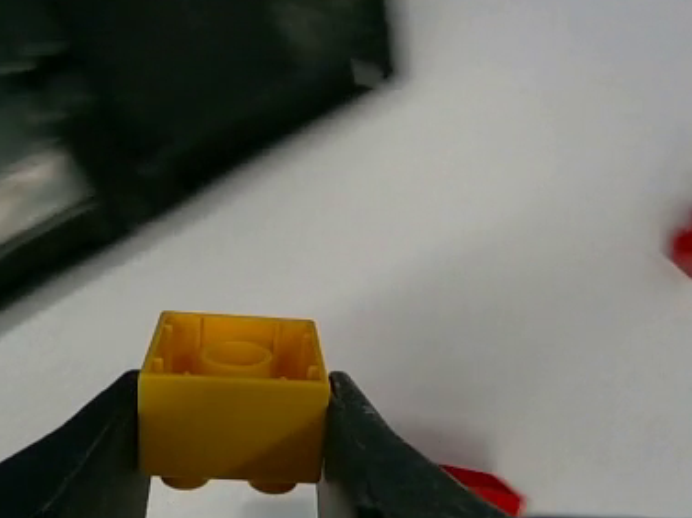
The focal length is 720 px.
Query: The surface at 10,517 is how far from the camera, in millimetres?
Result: About 70 millimetres.
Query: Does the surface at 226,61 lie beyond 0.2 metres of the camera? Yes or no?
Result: Yes.
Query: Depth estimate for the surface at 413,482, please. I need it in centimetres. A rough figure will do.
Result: Its depth is about 9 centimetres.
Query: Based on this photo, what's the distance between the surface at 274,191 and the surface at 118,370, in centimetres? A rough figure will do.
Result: Around 10 centimetres.
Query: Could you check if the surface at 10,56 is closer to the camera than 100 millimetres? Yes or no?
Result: No.
